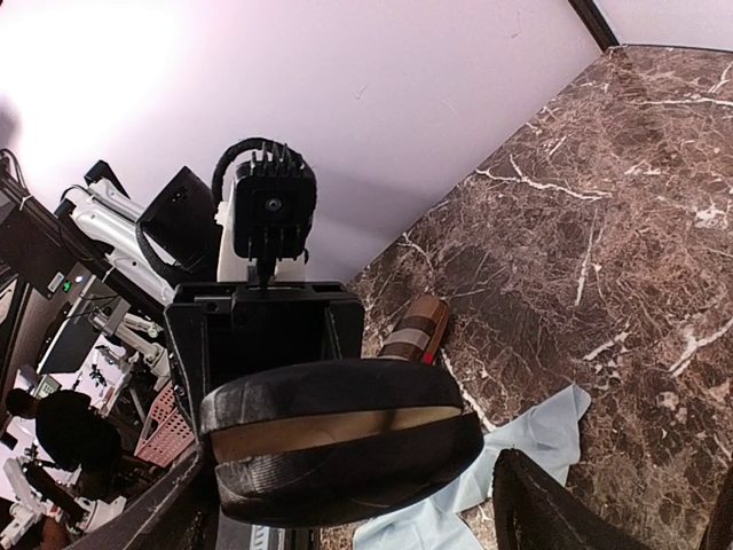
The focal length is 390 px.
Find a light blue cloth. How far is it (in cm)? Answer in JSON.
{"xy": [545, 434], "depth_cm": 23.3}
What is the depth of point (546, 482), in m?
0.072
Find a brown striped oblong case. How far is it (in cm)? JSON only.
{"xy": [416, 337], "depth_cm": 38.8}
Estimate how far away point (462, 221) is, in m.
0.535
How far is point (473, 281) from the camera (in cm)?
43.1
